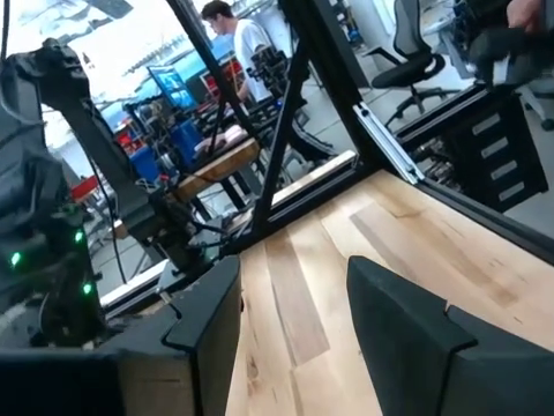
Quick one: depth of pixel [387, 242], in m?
It's 0.436 m away.
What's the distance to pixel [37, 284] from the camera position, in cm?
Around 31.9 cm.
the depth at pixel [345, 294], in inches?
About 15.7 in.
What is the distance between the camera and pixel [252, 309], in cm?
About 47.2 cm.
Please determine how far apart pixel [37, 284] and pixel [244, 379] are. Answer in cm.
The distance is about 21.1 cm.
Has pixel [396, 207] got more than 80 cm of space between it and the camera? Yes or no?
no
